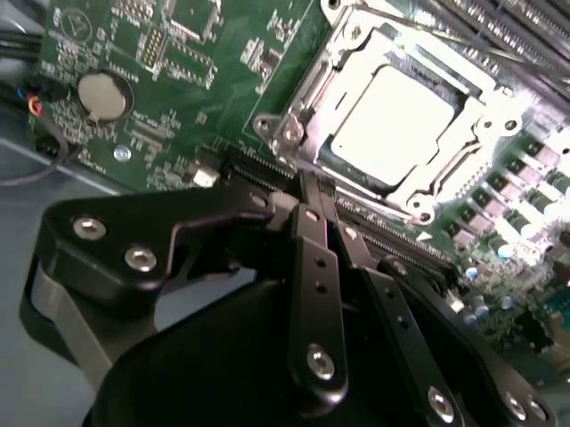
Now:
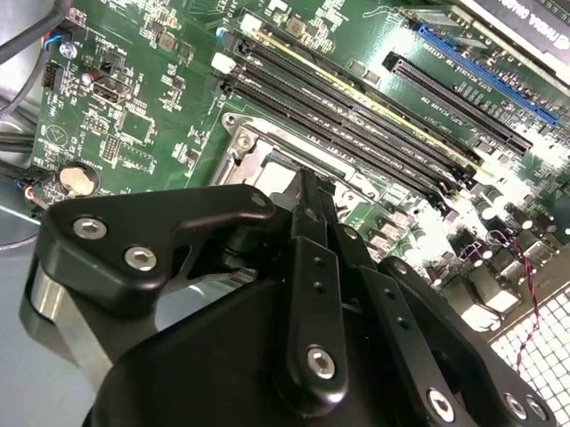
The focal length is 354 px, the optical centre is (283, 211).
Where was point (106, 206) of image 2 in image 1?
on the gripper
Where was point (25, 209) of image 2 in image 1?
[27, 142]
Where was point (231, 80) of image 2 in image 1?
out of view
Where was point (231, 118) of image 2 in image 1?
[334, 0]
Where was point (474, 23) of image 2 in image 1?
out of view
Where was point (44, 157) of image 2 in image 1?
[56, 63]
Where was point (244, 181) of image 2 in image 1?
[343, 97]
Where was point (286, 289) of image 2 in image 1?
on the gripper
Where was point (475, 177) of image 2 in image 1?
out of view
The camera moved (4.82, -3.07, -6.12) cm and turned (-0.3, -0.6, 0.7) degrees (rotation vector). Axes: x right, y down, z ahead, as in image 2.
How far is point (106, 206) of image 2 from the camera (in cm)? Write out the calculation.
Same point in image 1: it moves with the camera, so can't triangulate
Depth ≈ 7.9 cm
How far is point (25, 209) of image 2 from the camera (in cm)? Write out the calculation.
Same point in image 1: (27, 142)
Lens distortion: small
Without the rotation = (27, 142) rotated by (0.3, 0.6, -0.7) degrees = (32, 144)
Parallax in y = 144 - 209 = -65 px
Pixels from centre = 144 - 211 = -67 px
Depth = (focal length · move down - pixels from centre · move ahead) / parallax = (354 · (-3.07) - (-67) · (-6.12)) / (-65) = (-1086.78 - 410.04) / (-65) = -1496.82 / (-65) = 23.0 cm
